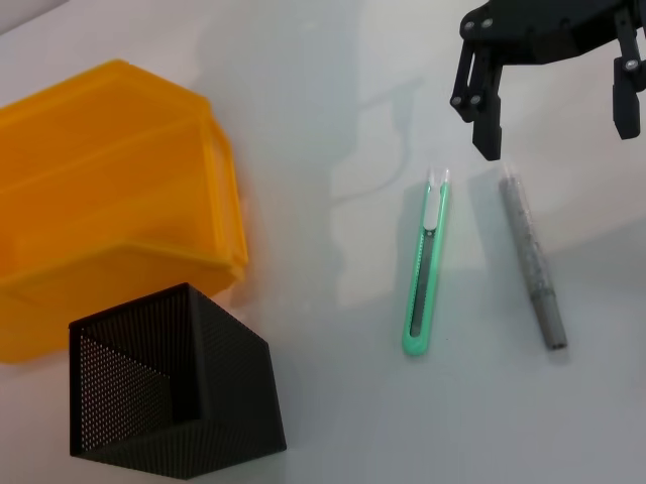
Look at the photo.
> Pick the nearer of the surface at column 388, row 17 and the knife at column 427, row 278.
The knife at column 427, row 278.
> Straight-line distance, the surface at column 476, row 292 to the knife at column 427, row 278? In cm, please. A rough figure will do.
3 cm.
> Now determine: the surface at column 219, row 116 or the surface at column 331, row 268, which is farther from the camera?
The surface at column 219, row 116.
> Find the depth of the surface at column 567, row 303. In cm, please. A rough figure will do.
36 cm.
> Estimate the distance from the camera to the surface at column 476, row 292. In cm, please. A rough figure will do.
38 cm.
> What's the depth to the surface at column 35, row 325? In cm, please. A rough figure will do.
40 cm.
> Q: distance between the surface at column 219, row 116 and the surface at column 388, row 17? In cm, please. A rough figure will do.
16 cm.
